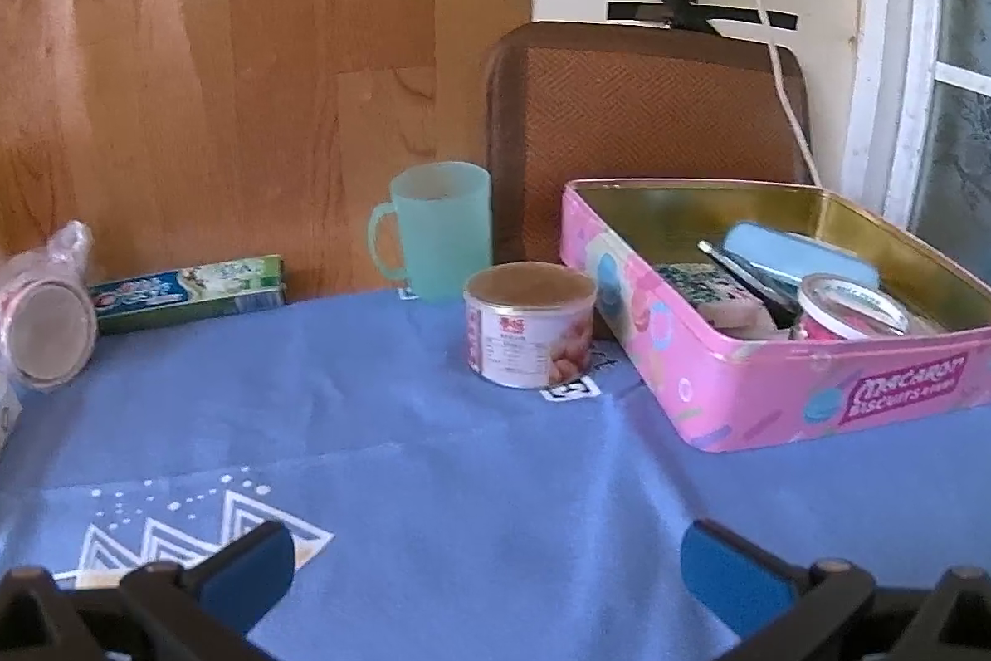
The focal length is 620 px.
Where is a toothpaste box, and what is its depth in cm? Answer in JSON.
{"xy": [188, 292], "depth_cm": 48.8}
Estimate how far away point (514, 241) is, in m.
0.581
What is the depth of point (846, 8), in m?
0.548
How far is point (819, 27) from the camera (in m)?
0.558
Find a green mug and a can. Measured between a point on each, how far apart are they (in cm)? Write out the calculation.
Green mug: pixel (436, 226), depth ≈ 48.2 cm
Can: pixel (531, 334), depth ≈ 37.8 cm
Difference across the image ≈ 11.8 cm
Depth difference = 48.2 - 37.8 = 10.4 cm
Total distance = sqrt(difference across the image^2 + depth difference^2) = sqrt(11.8^2 + 10.4^2) = 15.7 cm
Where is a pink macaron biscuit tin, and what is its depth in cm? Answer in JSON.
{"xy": [845, 384], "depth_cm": 32.3}
